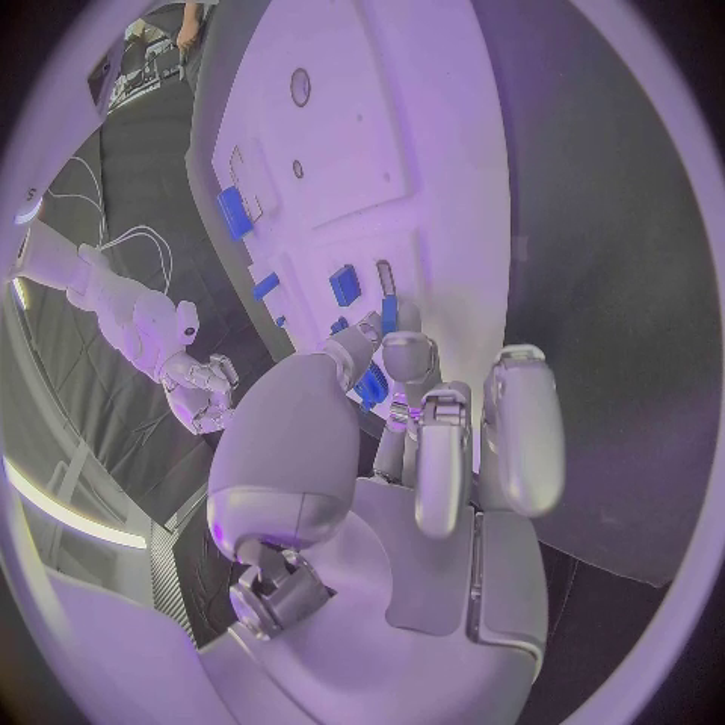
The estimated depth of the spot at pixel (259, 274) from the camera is 29.9 cm.
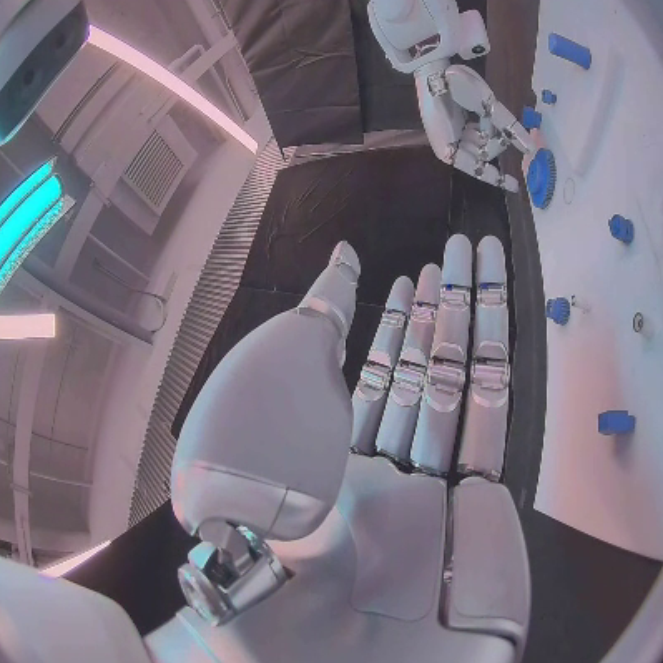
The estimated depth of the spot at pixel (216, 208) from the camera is 160.7 cm.
